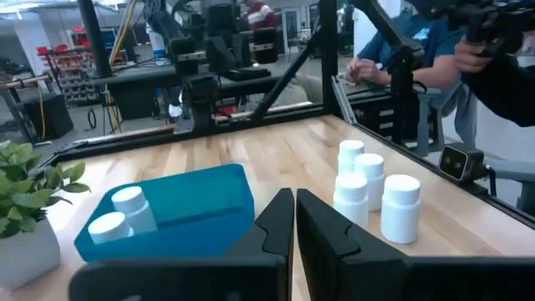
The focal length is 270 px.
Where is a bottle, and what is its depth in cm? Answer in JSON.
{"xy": [402, 203], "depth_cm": 29.4}
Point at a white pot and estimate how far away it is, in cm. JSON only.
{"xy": [30, 257], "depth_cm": 31.0}
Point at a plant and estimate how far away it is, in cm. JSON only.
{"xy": [30, 183], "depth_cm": 28.8}
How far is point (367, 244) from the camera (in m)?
0.063
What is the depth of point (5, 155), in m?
0.301
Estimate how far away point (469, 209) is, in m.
0.355
